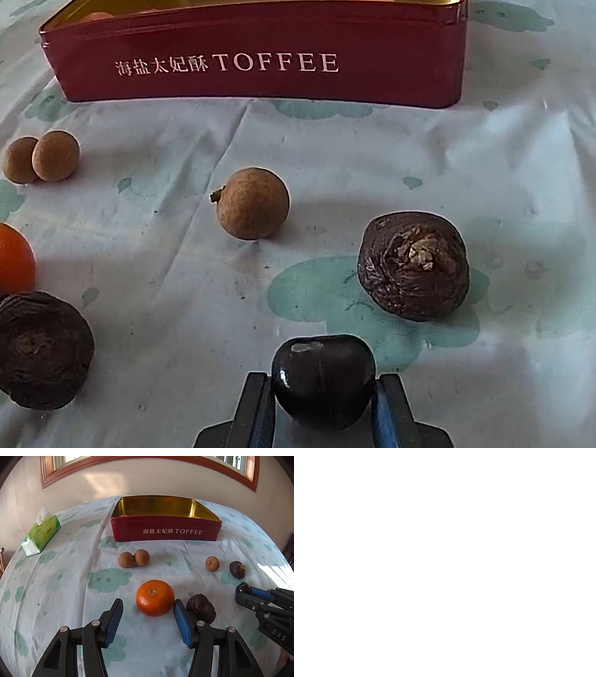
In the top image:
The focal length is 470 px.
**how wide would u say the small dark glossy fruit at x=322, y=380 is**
Approx. 1.0 in

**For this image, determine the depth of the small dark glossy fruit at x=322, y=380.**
Approx. 4.4 in

